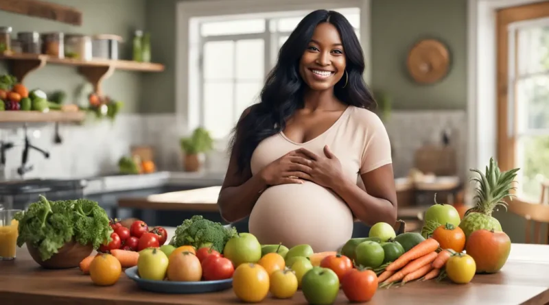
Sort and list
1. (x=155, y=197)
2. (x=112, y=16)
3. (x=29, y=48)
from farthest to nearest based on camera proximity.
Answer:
1. (x=112, y=16)
2. (x=29, y=48)
3. (x=155, y=197)

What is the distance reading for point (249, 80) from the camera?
7.57 m

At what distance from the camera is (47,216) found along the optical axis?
7.18 feet

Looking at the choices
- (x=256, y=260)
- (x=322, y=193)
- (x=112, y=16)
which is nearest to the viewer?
(x=256, y=260)

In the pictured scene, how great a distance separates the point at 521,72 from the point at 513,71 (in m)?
0.12

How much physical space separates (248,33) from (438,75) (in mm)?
1852

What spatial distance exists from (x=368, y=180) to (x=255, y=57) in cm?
506

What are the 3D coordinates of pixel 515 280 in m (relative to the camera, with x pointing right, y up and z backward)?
(0.62, -0.33, -2.10)

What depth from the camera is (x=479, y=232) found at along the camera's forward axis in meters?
2.17

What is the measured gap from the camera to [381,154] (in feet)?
8.41

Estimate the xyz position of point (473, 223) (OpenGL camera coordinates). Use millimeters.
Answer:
(548, -196, -2254)

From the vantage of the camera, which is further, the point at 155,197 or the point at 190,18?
the point at 190,18

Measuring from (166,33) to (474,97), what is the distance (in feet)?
9.71

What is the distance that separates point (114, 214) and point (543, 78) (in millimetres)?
3324

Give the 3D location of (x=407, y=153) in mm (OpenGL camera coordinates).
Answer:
(1099, -11, -6750)

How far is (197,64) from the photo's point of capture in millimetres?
7750

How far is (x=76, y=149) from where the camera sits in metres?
6.82

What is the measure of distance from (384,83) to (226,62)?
5.34 feet

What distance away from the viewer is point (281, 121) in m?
2.62

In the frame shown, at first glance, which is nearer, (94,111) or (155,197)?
(155,197)

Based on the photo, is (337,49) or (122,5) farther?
(122,5)

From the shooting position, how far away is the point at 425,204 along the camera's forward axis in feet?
20.5

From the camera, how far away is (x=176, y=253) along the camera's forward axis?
75.6 inches
